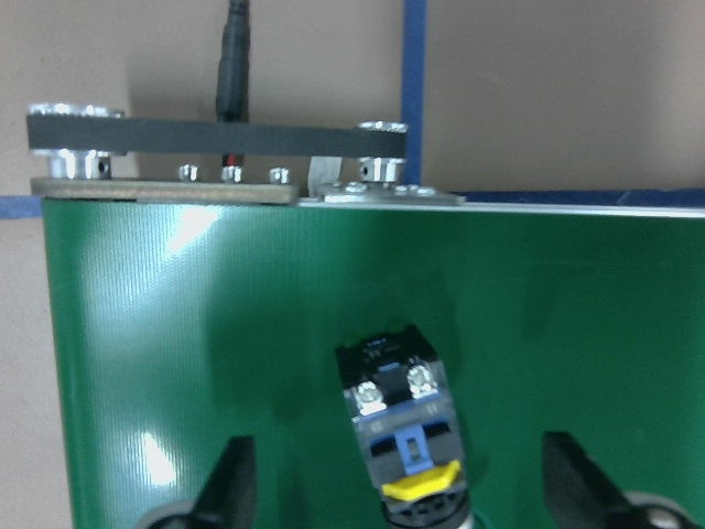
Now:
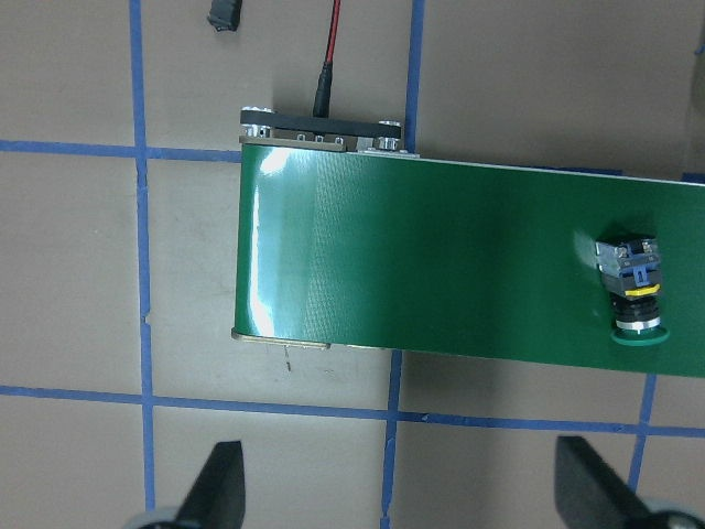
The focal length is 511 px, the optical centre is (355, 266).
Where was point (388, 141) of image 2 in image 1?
[381, 165]
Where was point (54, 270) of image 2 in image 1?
out of view
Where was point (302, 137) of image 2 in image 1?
[191, 172]
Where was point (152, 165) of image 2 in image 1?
out of view
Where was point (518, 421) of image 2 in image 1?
out of view
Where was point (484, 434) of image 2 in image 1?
out of view
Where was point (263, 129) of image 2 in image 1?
[92, 159]
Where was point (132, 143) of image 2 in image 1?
out of view
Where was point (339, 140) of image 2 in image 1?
[279, 175]
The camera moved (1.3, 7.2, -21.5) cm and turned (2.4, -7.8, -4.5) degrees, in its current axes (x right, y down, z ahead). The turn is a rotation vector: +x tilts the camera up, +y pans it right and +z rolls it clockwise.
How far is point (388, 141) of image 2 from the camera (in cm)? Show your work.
In image 1: (381, 165)
Lens distortion: small
With the camera's turn undone = (381, 165) rotated by (-2.4, 7.8, 4.5) degrees = (458, 191)
Parallax in x = 458 - 388 = 70 px
Pixels from centre = 458 - 355 = 103 px
Depth = (focal length · move right - pixels from centre · move ahead) / parallax = (511 · 1.3 - 103 · (-21.5)) / 70 = (664.3 - (-2214.5)) / 70 = 2878.8 / 70 = 41.1 cm
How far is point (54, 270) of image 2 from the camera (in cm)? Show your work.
In image 1: out of view, so can't triangulate
Depth by eye ≈ 48.1 cm
